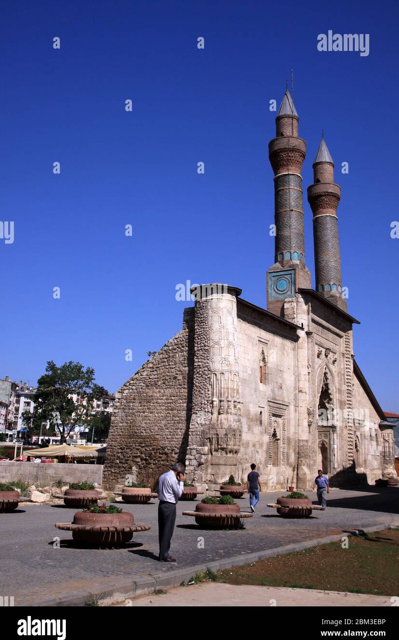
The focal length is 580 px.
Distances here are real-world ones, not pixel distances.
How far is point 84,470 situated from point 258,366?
9761 millimetres

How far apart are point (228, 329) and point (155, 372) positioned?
4.35 meters

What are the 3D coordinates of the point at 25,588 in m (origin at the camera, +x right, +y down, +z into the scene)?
(-1.67, 2.57, 5.56)

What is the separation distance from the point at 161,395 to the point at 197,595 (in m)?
19.9

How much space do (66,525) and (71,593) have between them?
3.74m

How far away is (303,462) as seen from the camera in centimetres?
2855

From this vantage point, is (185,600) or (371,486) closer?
(185,600)

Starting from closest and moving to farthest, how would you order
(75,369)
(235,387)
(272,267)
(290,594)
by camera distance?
(290,594)
(235,387)
(272,267)
(75,369)

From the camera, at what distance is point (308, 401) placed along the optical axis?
98.6 feet

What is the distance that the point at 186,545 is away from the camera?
8.92 metres

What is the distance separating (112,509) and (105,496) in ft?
31.0

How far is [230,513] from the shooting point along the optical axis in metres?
11.0

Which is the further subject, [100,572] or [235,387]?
[235,387]

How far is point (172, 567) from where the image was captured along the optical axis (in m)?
6.84

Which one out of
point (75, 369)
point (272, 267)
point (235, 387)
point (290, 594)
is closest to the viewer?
point (290, 594)

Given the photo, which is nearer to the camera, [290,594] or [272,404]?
[290,594]

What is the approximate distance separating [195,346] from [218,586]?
18.4 m

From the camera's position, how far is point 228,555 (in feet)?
26.0

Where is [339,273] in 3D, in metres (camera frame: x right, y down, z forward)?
(9.70, -3.25, 40.10)

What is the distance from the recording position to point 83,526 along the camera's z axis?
8.22 metres

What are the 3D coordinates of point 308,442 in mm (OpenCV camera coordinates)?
(5517, 6170, 29185)

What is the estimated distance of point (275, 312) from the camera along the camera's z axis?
31390mm

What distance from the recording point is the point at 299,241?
112 feet
